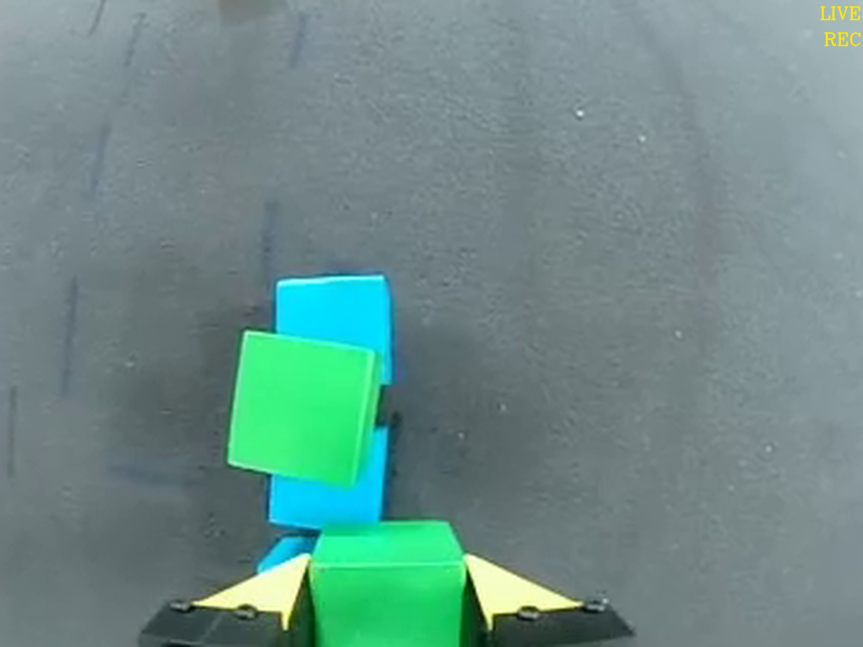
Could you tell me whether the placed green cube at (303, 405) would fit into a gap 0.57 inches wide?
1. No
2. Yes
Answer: 1
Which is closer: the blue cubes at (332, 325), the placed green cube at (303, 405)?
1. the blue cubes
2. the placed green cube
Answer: 2
